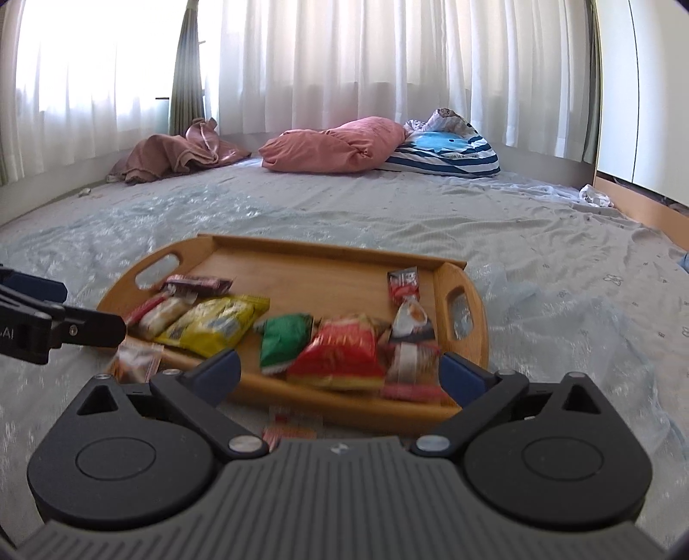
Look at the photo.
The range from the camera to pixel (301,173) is 111 cm.
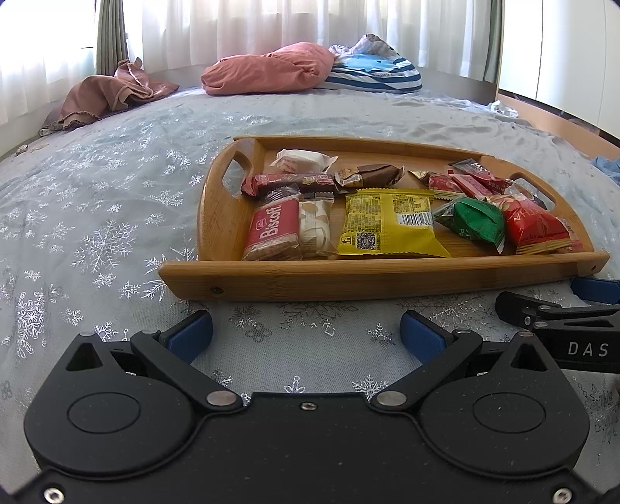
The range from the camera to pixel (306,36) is 129 cm.
